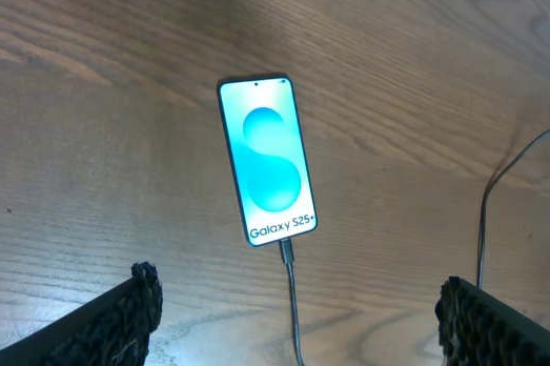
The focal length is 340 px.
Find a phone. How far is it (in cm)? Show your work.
Location: (257, 97)
Edges: (252, 75), (284, 237)
Size in pixels = sqrt((284 - 252)^2 + (237 - 75)^2) = 165 px
Real size: about 16.1 cm
Depth = focal length * real size / size in pixels = 340 * 16.1 / 165 = 33.2 cm
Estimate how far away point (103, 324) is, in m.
0.07
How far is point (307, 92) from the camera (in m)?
0.36
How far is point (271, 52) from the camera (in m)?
0.34
